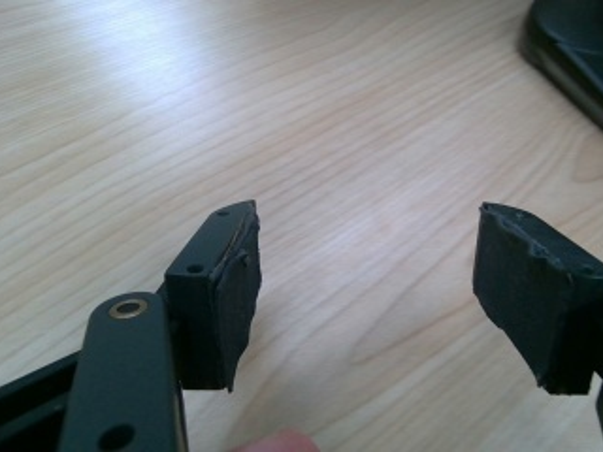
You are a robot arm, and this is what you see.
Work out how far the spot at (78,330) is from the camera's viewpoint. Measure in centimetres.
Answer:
11.5 cm
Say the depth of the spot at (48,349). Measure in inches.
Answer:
4.4 in
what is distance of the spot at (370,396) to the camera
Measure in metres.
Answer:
0.105 m
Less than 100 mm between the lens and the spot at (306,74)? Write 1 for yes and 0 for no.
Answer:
0
